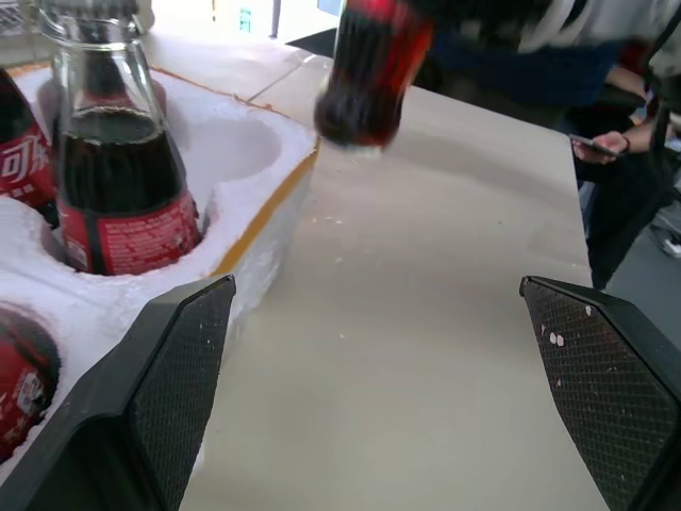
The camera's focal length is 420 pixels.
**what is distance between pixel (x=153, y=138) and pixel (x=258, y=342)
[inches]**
It comes to 5.5 inches.

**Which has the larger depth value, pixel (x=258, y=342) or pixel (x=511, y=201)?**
Pixel (x=511, y=201) is more distant.

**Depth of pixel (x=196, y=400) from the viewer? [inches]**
Looks like 3.0 inches.

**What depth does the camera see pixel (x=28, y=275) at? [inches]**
6.1 inches from the camera.

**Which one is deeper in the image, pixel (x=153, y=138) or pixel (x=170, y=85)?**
Pixel (x=170, y=85) is deeper.

